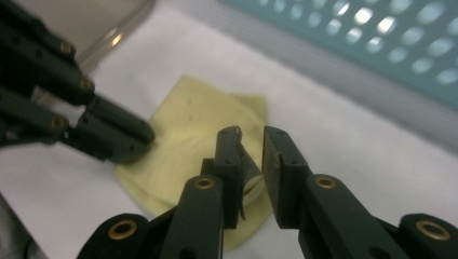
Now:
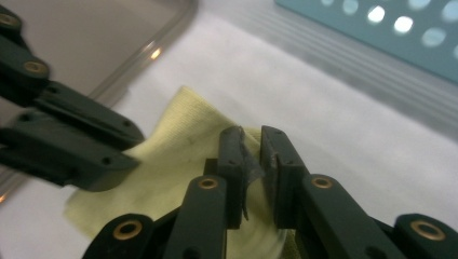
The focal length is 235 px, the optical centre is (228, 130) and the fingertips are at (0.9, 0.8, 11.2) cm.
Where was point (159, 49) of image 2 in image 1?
[120, 35]
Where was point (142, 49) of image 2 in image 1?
[106, 34]
